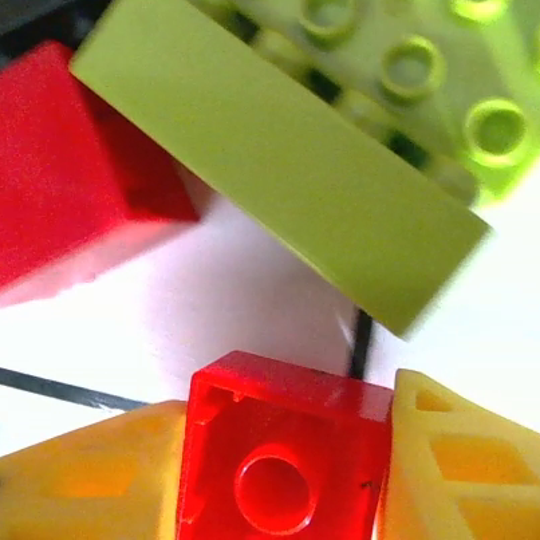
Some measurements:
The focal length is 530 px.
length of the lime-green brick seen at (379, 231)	6.2 centimeters
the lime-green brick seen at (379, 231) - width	1.8 centimeters
